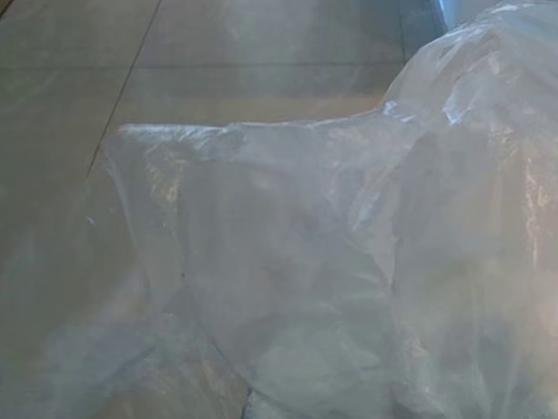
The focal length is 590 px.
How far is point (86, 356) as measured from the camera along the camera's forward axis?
0.866 metres

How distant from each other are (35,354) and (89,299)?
0.355ft

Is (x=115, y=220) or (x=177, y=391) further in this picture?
(x=115, y=220)

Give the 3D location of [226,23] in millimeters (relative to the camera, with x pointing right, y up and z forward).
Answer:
(-127, 452, 1435)

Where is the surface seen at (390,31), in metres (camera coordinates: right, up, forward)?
(0.259, 0.415, 1.354)

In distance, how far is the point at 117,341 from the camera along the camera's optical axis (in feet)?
2.882

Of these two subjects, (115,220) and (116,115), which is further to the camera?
(116,115)

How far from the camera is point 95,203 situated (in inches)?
42.01

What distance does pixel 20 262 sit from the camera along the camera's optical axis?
99.2cm

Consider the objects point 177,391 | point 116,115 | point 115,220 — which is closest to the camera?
point 177,391

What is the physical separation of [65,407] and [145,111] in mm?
618

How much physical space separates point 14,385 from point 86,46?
85.0cm

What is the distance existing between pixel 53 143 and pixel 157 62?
1.018 feet

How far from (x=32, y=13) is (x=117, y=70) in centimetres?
39.1

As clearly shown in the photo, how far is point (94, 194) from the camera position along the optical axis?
108.1cm

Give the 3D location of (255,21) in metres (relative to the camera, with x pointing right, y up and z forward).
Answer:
(-0.057, 0.457, 1.431)

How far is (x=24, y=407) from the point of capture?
824 millimetres

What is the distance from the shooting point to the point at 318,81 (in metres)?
1.247

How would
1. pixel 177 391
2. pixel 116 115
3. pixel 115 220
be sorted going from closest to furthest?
pixel 177 391 → pixel 115 220 → pixel 116 115

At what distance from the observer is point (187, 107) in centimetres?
122.6

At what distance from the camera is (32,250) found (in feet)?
3.307

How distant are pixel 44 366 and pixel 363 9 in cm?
105.6
